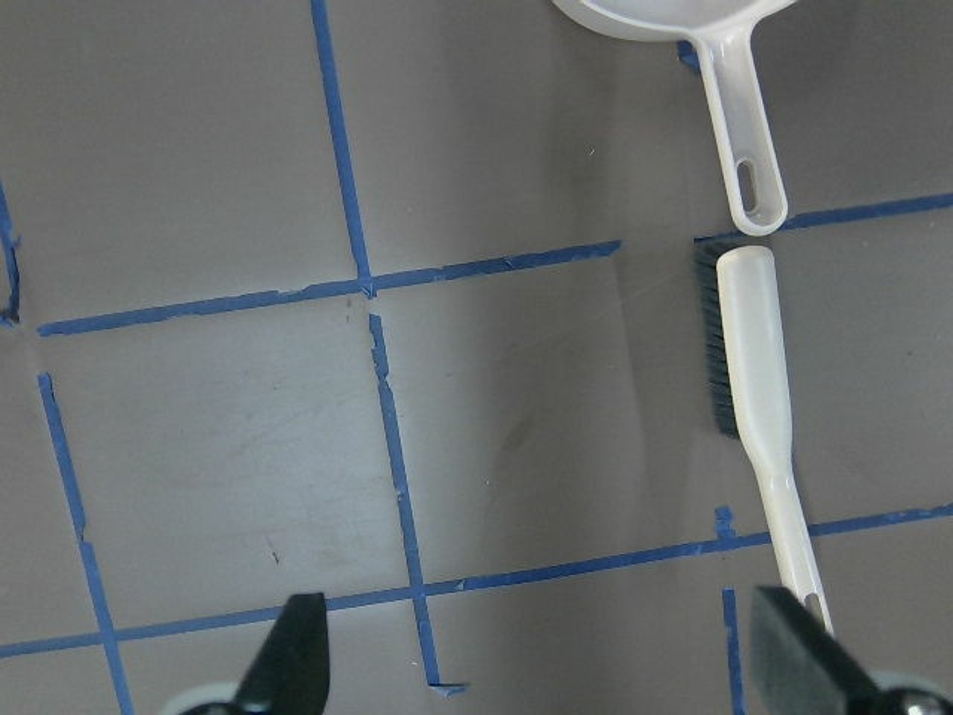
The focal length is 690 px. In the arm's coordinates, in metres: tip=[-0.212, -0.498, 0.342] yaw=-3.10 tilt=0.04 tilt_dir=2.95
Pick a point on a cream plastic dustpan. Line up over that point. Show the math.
Cream plastic dustpan: pixel (716, 26)
Spot straight below the gripper: (480, 380)
Error right in the picture ≈ 0.167 m
Error up in the picture ≈ 0.240 m
Picture right, in the arm's axes = (cos(yaw), sin(yaw)) = (cos(-3.10), sin(-3.10)) = (-0.999, -0.042)
Picture up, in the arm's axes = (-sin(yaw), cos(yaw)) = (0.042, -0.999)
Move = error right × picture right + error up × picture up = 0.167 × (-0.999, -0.042) + 0.240 × (0.042, -0.999) = (-0.157, -0.247) m
Target = tip + move = (-0.212, -0.498) + (-0.157, -0.247) = (-0.369, -0.745) m
Distance to move = √((-0.157)² + (-0.247)²) = 0.293 m
Lined up to begin with (within 0.02 m)? 0.293 ≥ 0.02, so no
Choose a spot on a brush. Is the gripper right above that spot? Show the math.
Brush: pixel (736, 274)
Spot straight below the gripper: (480, 380)
Error right in the picture ≈ 0.168 m
Error up in the picture ≈ 0.072 m
Picture right, in the arm's axes = (cos(yaw), sin(yaw)) = (cos(-3.10), sin(-3.10)) = (-0.999, -0.042)
Picture up, in the arm's axes = (-sin(yaw), cos(yaw)) = (0.042, -0.999)
Move = error right × picture right + error up × picture up = 0.168 × (-0.999, -0.042) + 0.072 × (0.042, -0.999) = (-0.165, -0.079) m
Target = tip + move = (-0.212, -0.498) + (-0.165, -0.079) = (-0.377, -0.577) m
Distance to move = √((-0.165)² + (-0.079)²) = 0.183 m
Lined up (within 0.02 m)? 0.183 ≥ 0.02, so no
